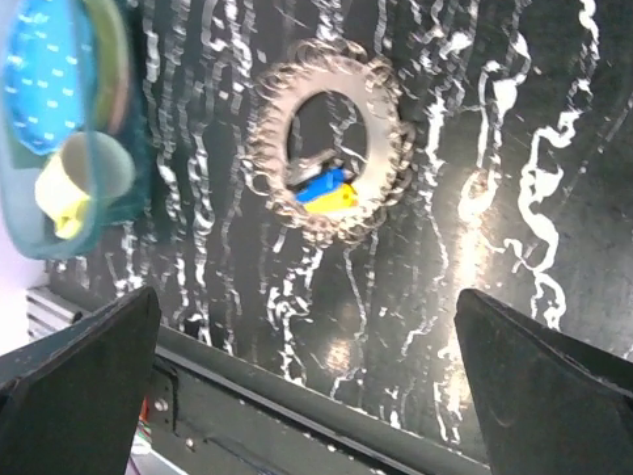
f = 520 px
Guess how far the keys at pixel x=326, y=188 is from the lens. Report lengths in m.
around 0.411 meters
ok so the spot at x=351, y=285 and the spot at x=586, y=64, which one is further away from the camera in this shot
the spot at x=351, y=285
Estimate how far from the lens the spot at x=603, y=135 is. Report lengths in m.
around 0.292 meters
